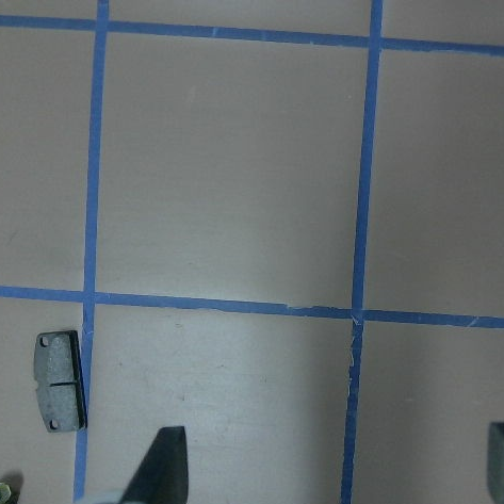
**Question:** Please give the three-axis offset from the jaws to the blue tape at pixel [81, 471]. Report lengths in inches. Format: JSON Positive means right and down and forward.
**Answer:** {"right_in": -8.2, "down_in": 6.6, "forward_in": 10.6}

